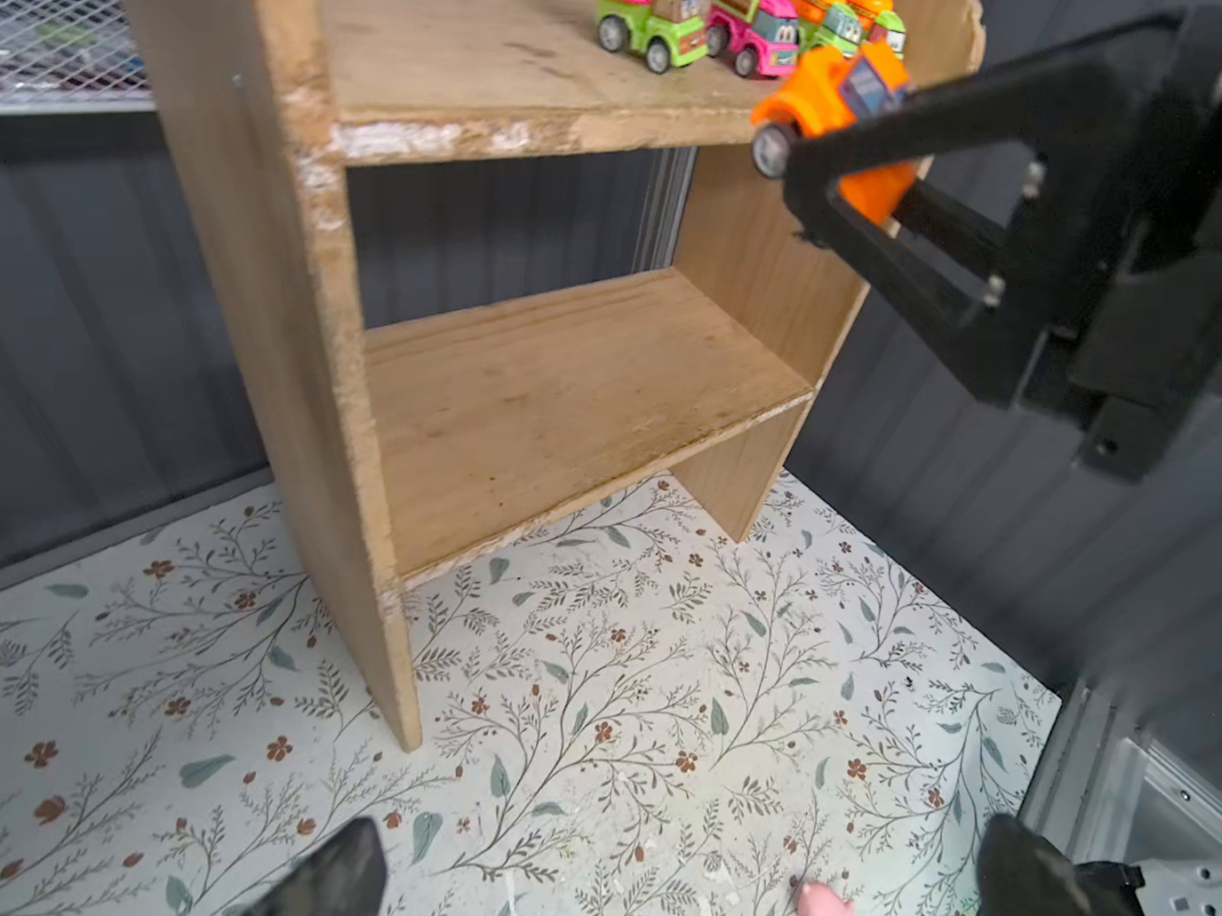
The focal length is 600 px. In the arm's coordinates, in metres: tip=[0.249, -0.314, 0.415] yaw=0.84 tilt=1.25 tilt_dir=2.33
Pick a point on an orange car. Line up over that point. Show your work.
Orange car: at (828, 96)
Where the gripper would land: below the picture
Offset right in the picture ≈ 0.025 m
Offset up in the picture ≈ 0.145 m
Picture right, in the arm's axes = (cos(yaw), sin(yaw)) = (cos(0.84), sin(0.84)) = (0.667, 0.745)
Picture up, in the arm's axes = (-sin(yaw), cos(yaw)) = (-0.745, 0.667)
Move = offset right × picture right + offset up × picture up = 0.025 × (0.667, 0.745) + 0.145 × (-0.745, 0.667) = (-0.091, 0.115) m
New position = tip + move = (0.249, -0.314) + (-0.091, 0.115) = (0.158, -0.199) m
Length of the move = √((-0.091)² + 0.115²) = 0.147 m
Lined up to begin with (within 0.02 m)? 0.147 ≥ 0.02, so no
